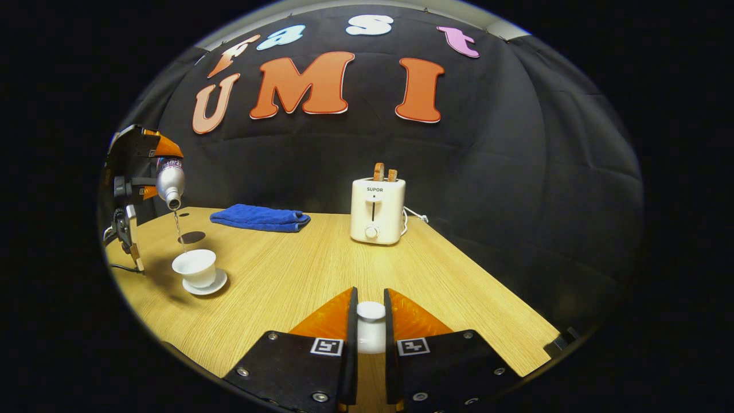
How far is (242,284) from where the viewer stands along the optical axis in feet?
0.73

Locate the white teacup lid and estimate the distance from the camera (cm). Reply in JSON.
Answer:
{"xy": [370, 327], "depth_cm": 9.6}

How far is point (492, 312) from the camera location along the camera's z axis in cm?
18.3

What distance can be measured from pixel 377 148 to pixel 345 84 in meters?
0.29

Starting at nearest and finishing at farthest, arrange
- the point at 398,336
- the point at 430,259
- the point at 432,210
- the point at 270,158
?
the point at 398,336, the point at 430,259, the point at 270,158, the point at 432,210

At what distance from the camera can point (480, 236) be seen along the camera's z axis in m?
0.61

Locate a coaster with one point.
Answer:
[192,237]

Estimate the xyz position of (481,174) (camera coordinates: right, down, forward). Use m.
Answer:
(0.424, -0.156, 0.581)

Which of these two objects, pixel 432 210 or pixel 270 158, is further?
pixel 432 210

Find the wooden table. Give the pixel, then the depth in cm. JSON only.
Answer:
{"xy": [298, 275], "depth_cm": 28.3}

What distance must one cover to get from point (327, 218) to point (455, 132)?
0.59m

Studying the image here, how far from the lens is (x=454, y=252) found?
1.326 feet

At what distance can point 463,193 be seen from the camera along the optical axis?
0.66 m

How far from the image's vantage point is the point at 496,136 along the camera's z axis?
0.51m

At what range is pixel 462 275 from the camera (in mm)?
299

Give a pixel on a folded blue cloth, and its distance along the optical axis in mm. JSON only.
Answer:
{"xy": [260, 218], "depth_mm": 508}

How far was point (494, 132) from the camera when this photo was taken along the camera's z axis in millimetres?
507

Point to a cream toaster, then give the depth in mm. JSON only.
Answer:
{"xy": [376, 210], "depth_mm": 421}

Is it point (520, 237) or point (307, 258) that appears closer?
point (307, 258)

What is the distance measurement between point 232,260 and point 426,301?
36.8cm

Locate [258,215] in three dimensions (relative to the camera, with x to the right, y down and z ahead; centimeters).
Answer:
(-35.3, 1.6, 51.7)

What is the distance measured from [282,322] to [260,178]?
0.61 m
